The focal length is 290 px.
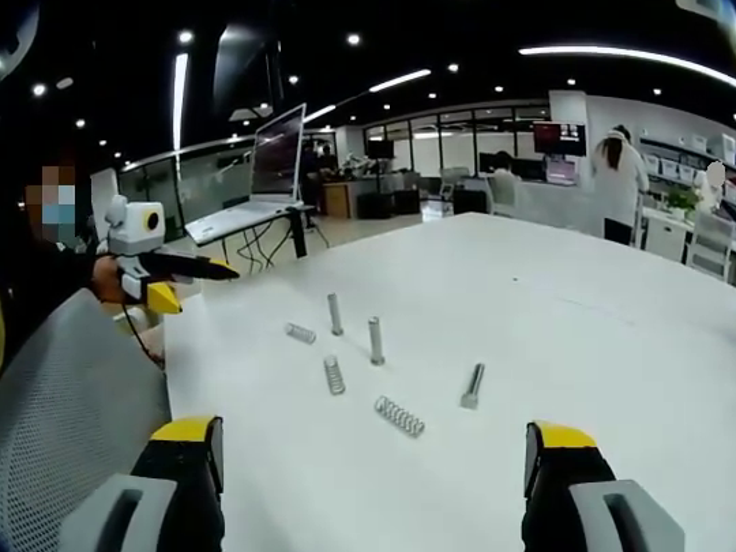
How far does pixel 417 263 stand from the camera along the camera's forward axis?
2.074 ft

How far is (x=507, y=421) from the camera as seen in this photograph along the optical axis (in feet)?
0.716

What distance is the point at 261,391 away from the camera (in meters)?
0.289

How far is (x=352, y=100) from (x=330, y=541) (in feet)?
20.579

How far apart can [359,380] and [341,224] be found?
16.088 feet

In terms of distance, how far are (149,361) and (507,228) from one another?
1037 mm

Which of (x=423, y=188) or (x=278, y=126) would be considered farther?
(x=423, y=188)

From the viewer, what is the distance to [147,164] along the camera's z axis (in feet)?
13.795

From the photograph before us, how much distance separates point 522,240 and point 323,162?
5.397 meters

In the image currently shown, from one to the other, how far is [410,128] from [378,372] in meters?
6.252

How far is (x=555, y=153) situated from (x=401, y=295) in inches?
123.77

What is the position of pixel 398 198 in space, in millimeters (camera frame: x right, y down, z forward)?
(579, -1482, 5340)

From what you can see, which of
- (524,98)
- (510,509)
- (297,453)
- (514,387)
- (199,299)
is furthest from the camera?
(524,98)

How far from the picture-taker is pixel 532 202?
3.699 feet

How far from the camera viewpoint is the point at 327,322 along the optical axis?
0.423 metres

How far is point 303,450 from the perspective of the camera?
21.4 cm

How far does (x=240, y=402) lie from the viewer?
272 mm

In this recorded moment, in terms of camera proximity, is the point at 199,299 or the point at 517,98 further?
the point at 517,98

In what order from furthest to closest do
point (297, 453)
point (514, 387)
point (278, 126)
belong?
point (278, 126), point (514, 387), point (297, 453)

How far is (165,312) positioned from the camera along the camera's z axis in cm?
23.9

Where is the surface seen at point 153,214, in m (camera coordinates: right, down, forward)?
(-0.275, -0.085, 0.291)

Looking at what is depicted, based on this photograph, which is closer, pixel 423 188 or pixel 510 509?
pixel 510 509

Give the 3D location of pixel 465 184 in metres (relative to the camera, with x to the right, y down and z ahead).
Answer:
(1.695, -1.623, 4.700)
